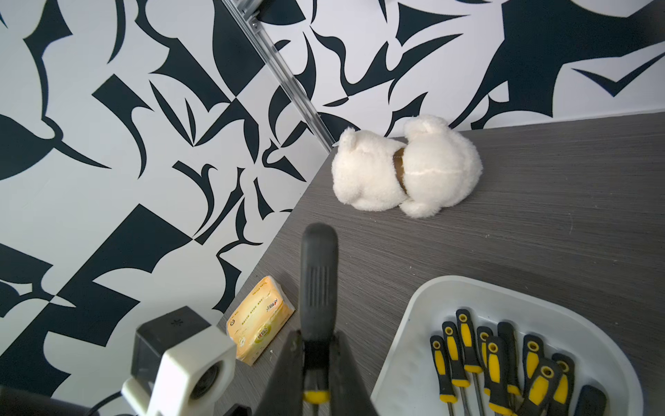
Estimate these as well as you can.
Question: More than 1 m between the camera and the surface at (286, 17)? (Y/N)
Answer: N

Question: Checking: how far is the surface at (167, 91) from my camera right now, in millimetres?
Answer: 511 mm

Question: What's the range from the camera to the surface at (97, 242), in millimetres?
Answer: 475 mm

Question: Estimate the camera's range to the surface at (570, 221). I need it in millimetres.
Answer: 287 mm

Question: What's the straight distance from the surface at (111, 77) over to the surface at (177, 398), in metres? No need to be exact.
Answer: 0.58 m

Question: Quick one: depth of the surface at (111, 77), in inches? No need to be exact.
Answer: 18 in

